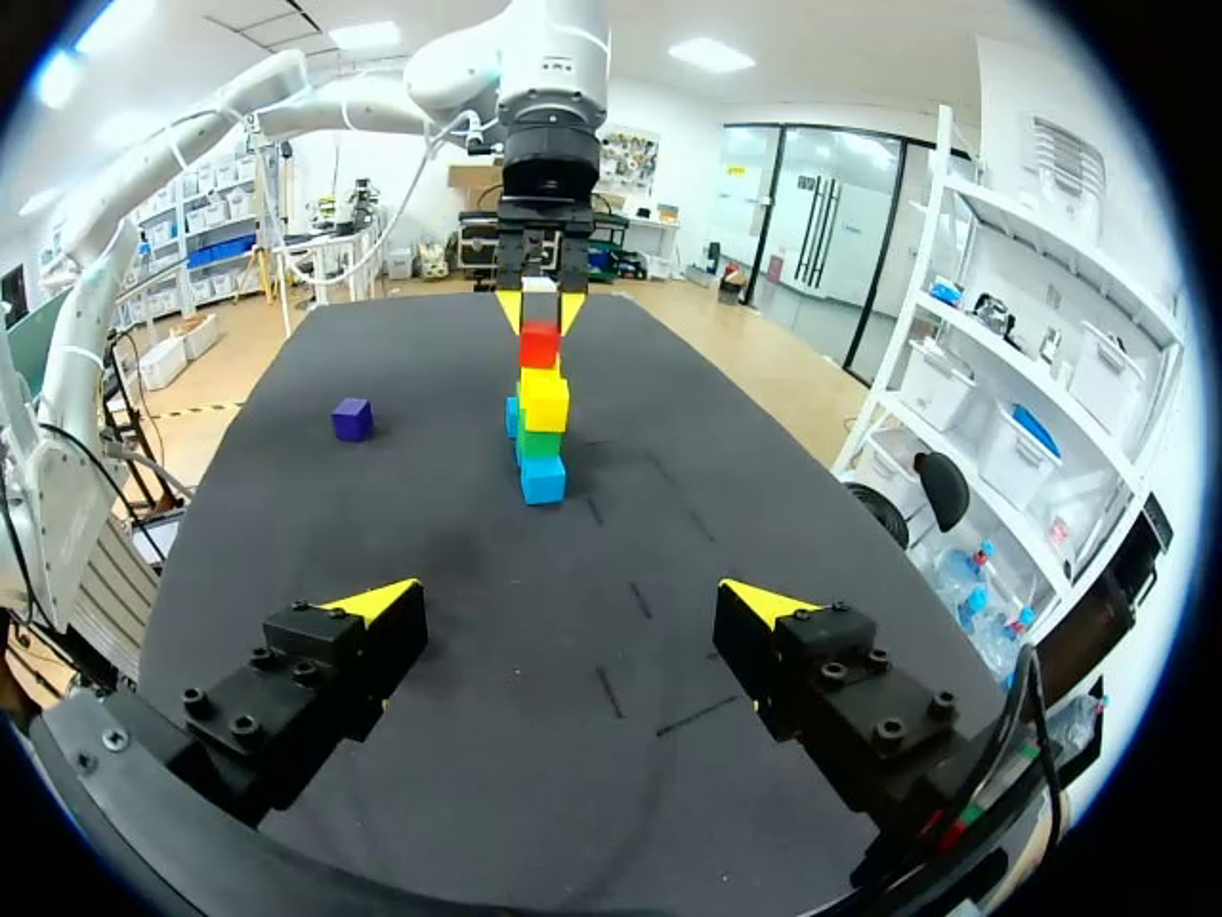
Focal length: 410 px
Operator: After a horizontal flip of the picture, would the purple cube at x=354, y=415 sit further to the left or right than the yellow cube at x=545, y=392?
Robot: right
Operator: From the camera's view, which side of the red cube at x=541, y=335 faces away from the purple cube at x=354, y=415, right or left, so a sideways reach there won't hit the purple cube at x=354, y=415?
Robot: right
